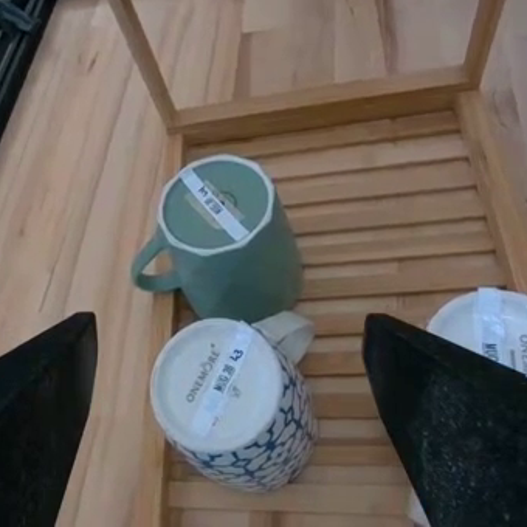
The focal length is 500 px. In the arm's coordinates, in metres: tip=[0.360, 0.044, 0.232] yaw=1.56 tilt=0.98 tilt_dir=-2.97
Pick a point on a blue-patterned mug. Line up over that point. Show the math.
Blue-patterned mug: at (228, 399)
Where the gripper would land: (317, 504)
Gap right in the picture ≈ -0.030 m
Gap up in the picture ≈ 0.034 m
Picture right, in the arm's axes = (cos(yaw), sin(yaw)) = (cos(1.56), sin(1.56)) = (0.011, 1.000)
Picture up, in the arm's axes = (-sin(yaw), cos(yaw)) = (-1.000, 0.011)
Move = gap right × picture right + gap up × picture up = -0.030 × (0.011, 1.000) + 0.034 × (-1.000, 0.011) = (-0.034, -0.030) m
New position = tip + move = (0.360, 0.044) + (-0.034, -0.030) = (0.326, 0.014) m
Distance to move = √((-0.034)² + (-0.030)²) = 0.045 m
Lined up to begin with (within 0.02 m)? 0.045 ≥ 0.02, so no
